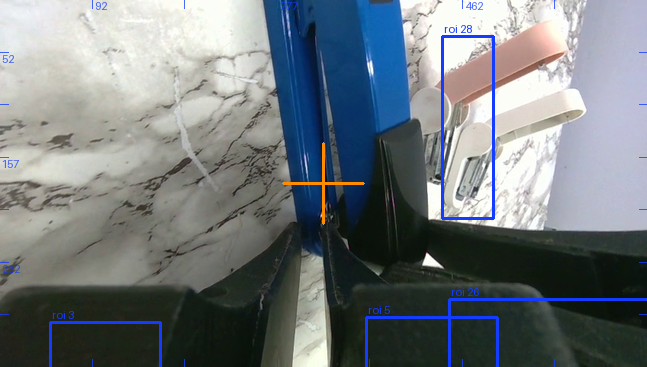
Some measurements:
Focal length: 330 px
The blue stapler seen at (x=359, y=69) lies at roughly 106 millimetres from the camera.
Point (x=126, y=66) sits 93 millimetres from the camera.
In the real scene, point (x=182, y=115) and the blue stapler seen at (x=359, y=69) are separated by 59 millimetres, point to point.
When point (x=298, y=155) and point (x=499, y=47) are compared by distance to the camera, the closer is point (x=298, y=155).
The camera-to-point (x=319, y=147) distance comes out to 139 millimetres.
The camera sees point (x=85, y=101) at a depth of 88 millimetres.
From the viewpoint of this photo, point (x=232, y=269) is 133 millimetres away.
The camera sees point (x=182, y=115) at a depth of 107 millimetres.
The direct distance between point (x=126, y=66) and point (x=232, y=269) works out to 81 millimetres.
